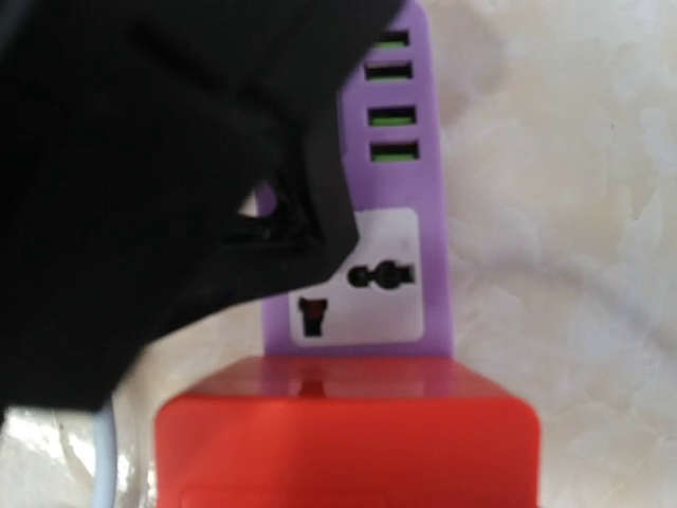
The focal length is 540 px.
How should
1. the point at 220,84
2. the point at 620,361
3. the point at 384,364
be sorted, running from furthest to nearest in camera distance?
1. the point at 620,361
2. the point at 384,364
3. the point at 220,84

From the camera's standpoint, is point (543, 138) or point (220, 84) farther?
point (543, 138)

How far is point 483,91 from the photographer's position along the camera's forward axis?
171 millimetres

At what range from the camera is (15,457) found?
0.163 m

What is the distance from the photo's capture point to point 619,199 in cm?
17.0

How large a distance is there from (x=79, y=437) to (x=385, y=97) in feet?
0.469

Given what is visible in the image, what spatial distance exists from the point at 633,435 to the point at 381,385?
0.129 meters

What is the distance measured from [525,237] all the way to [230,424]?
4.92 inches

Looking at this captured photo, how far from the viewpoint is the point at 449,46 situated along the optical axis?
17.2 centimetres

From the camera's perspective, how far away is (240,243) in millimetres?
111

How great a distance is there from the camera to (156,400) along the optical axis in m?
0.165

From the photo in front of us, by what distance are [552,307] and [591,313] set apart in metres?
0.014

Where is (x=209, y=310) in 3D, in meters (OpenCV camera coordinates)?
(-0.022, 0.010, 0.093)

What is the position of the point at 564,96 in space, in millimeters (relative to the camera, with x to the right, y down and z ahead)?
(79, -54, 171)

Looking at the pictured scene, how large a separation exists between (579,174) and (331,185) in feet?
0.354

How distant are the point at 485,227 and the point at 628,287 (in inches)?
2.16

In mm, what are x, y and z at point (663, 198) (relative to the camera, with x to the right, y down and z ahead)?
(115, -19, 170)

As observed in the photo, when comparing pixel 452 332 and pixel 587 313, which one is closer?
pixel 452 332

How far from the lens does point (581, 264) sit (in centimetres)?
16.8

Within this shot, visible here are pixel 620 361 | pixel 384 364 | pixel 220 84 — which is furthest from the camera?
pixel 620 361

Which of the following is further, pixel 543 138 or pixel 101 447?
pixel 543 138

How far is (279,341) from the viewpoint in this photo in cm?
13.6

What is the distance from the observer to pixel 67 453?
163mm
